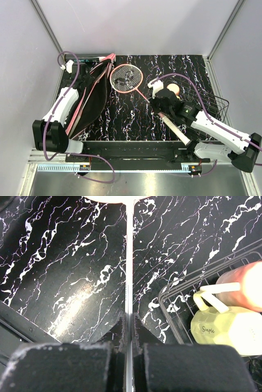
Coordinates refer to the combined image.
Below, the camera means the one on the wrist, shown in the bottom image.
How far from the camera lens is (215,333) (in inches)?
9.47

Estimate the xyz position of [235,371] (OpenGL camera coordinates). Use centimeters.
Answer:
(2.0, -1.5, -3.0)

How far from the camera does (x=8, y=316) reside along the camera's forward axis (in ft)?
1.177

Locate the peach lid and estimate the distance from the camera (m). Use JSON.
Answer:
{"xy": [243, 287], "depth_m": 0.250}

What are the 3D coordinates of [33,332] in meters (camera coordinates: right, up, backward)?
(-0.223, -0.082, -0.354)

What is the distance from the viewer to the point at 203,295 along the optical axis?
276mm

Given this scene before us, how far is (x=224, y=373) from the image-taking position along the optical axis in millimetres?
30

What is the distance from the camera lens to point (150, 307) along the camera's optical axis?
356 mm

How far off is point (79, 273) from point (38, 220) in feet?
0.542

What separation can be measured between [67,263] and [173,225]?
0.261 metres

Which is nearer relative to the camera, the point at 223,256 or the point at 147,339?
the point at 147,339

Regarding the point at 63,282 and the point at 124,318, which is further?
the point at 63,282

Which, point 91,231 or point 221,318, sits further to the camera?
point 91,231

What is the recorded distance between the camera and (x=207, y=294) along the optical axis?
27.3 centimetres

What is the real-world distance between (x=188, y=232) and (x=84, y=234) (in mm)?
243

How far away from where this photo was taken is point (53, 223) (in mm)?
375

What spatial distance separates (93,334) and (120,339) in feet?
0.929

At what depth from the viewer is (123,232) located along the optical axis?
37.3cm

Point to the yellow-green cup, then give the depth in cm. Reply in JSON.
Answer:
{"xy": [229, 327], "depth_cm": 22.2}
